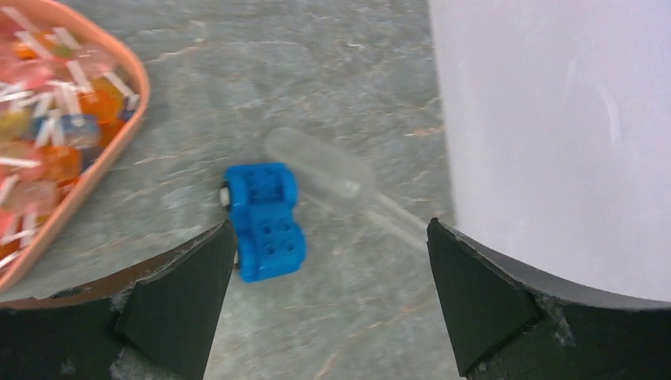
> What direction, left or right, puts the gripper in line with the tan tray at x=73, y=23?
left
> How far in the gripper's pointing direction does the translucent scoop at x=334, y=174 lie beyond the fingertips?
147 mm
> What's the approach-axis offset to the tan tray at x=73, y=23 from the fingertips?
136 mm
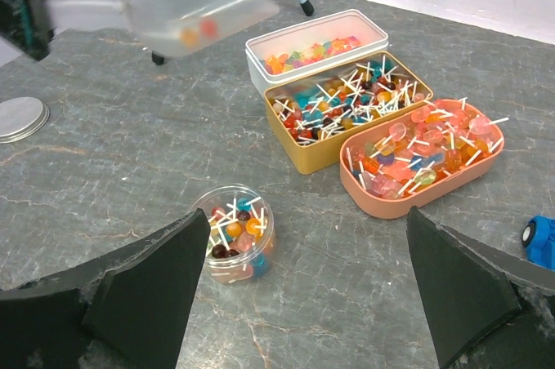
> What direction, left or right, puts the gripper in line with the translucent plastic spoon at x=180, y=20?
left
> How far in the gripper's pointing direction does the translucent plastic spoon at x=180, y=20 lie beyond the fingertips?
195 mm
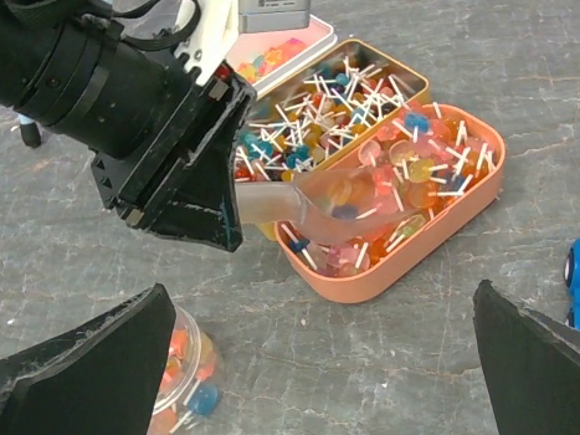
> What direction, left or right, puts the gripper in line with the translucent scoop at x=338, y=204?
right
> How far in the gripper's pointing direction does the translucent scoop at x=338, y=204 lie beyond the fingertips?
190 mm
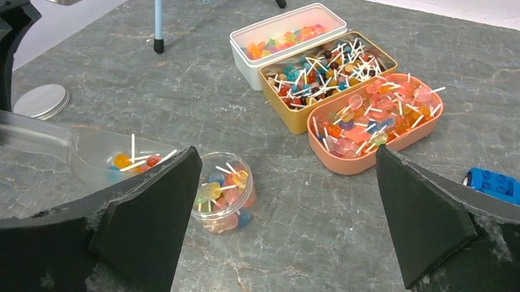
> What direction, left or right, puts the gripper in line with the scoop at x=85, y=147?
left
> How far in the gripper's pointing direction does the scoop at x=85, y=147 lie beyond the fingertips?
69 mm
